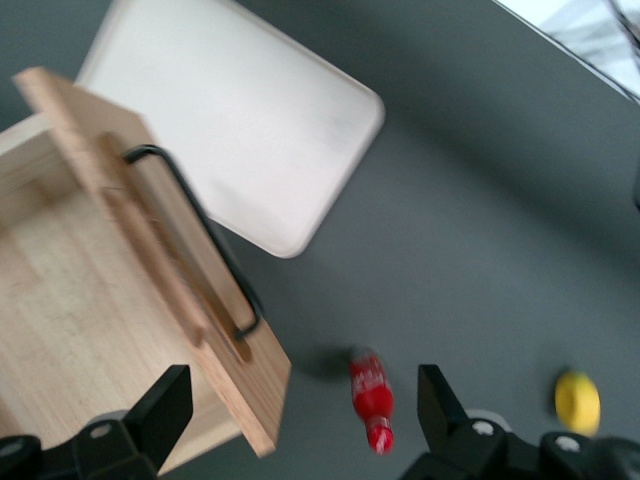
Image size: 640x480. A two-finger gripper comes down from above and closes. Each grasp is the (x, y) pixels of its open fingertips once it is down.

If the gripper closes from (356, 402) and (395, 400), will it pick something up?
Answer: No

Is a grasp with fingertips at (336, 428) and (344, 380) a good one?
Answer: No

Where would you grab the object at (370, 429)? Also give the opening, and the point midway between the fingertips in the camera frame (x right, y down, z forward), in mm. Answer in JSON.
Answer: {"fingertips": [[358, 426], [396, 423]], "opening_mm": 44, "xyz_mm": [60, 211, 438]}

